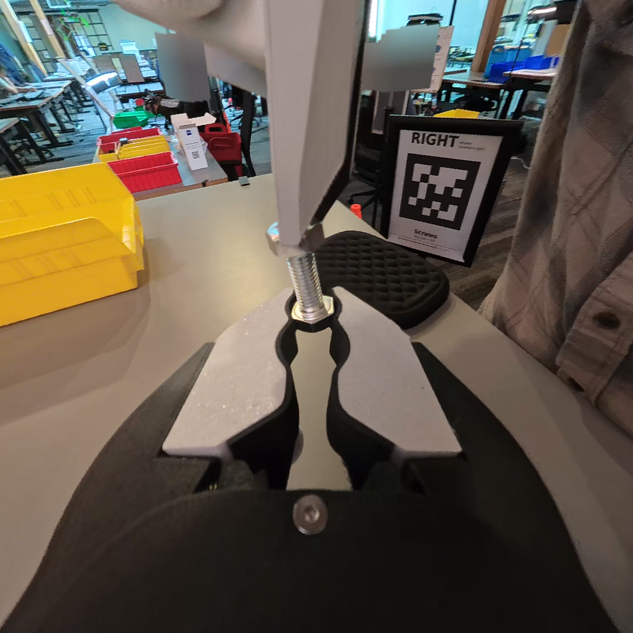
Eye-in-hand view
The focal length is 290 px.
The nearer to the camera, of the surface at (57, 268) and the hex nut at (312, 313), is the hex nut at (312, 313).
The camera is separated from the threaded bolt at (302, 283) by 10.1 centimeters.
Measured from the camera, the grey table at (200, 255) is 42.2 centimeters away.
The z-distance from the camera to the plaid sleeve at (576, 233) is 20.4 centimeters.
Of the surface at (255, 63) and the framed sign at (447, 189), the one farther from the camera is the framed sign at (447, 189).
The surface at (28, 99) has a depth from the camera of 432.3 centimeters.
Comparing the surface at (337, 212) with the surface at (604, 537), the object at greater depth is the surface at (337, 212).
